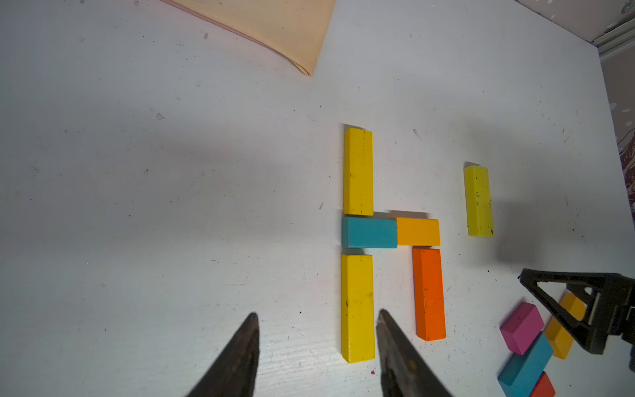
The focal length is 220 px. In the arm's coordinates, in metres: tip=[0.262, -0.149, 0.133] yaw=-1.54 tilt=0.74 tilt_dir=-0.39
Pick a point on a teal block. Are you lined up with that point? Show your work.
Teal block: pixel (364, 232)
Spot straight below the gripper: (270, 278)
Gap right in the picture ≈ 0.092 m
Gap up in the picture ≈ 0.040 m
Picture right, in the arm's axes = (cos(yaw), sin(yaw)) = (cos(-1.54), sin(-1.54)) = (0.031, -1.000)
Picture up, in the arm's axes = (-sin(yaw), cos(yaw)) = (1.000, 0.031)
Move = gap right × picture right + gap up × picture up = 0.092 × (0.031, -1.000) + 0.040 × (1.000, 0.031) = (0.043, -0.091) m
Goal = tip + move = (0.262, -0.149) + (0.043, -0.091) = (0.305, -0.240) m
Distance to move = √(0.043² + (-0.091)²) = 0.101 m
Lined up (within 0.02 m)? 0.101 ≥ 0.02, so no
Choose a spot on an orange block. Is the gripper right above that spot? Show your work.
Orange block: pixel (426, 258)
Spot straight below the gripper: (270, 278)
Gap right in the picture ≈ 0.172 m
Gap up in the picture ≈ 0.013 m
Picture right, in the arm's axes = (cos(yaw), sin(yaw)) = (cos(-1.54), sin(-1.54)) = (0.031, -1.000)
Picture up, in the arm's axes = (-sin(yaw), cos(yaw)) = (1.000, 0.031)
Move = gap right × picture right + gap up × picture up = 0.172 × (0.031, -1.000) + 0.013 × (1.000, 0.031) = (0.018, -0.172) m
Goal = tip + move = (0.262, -0.149) + (0.018, -0.172) = (0.280, -0.321) m
Distance to move = √(0.018² + (-0.172)²) = 0.173 m
Lined up (within 0.02 m)? 0.173 ≥ 0.02, so no
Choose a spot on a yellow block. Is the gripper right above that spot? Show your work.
Yellow block: pixel (358, 305)
Spot straight below the gripper: (270, 278)
Gap right in the picture ≈ 0.083 m
Gap up in the picture ≈ -0.026 m
Picture right, in the arm's axes = (cos(yaw), sin(yaw)) = (cos(-1.54), sin(-1.54)) = (0.031, -1.000)
Picture up, in the arm's axes = (-sin(yaw), cos(yaw)) = (1.000, 0.031)
Move = gap right × picture right + gap up × picture up = 0.083 × (0.031, -1.000) + (-0.026) × (1.000, 0.031) = (-0.023, -0.084) m
Goal = tip + move = (0.262, -0.149) + (-0.023, -0.084) = (0.239, -0.233) m
Distance to move = √((-0.023)² + (-0.084)²) = 0.087 m
Lined up (within 0.02 m)? 0.087 ≥ 0.02, so no
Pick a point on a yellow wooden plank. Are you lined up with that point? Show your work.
Yellow wooden plank: pixel (477, 175)
Spot straight below the gripper: (270, 278)
Gap right in the picture ≈ 0.270 m
Gap up in the picture ≈ 0.112 m
Picture right, in the arm's axes = (cos(yaw), sin(yaw)) = (cos(-1.54), sin(-1.54)) = (0.031, -1.000)
Picture up, in the arm's axes = (-sin(yaw), cos(yaw)) = (1.000, 0.031)
Move = gap right × picture right + gap up × picture up = 0.270 × (0.031, -1.000) + 0.112 × (1.000, 0.031) = (0.120, -0.267) m
Goal = tip + move = (0.262, -0.149) + (0.120, -0.267) = (0.382, -0.416) m
Distance to move = √(0.120² + (-0.267)²) = 0.293 m
Lined up (within 0.02 m)? 0.293 ≥ 0.02, so no
